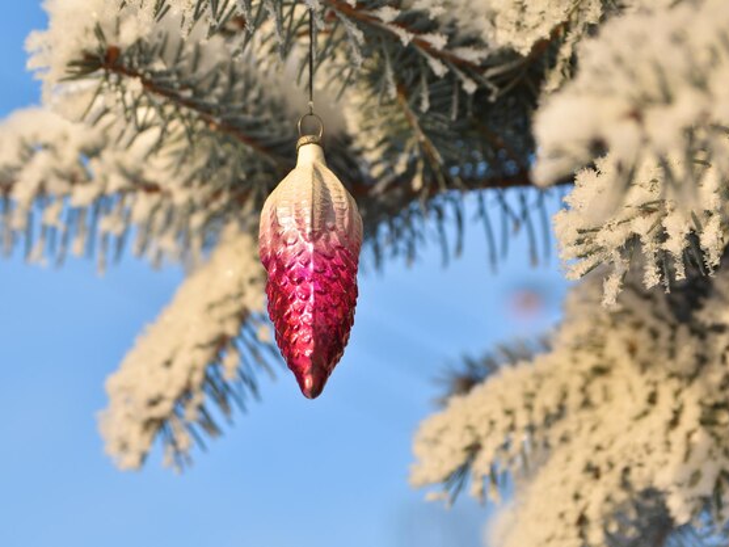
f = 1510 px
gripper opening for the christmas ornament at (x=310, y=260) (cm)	3.0
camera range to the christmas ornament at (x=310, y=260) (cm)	48.4
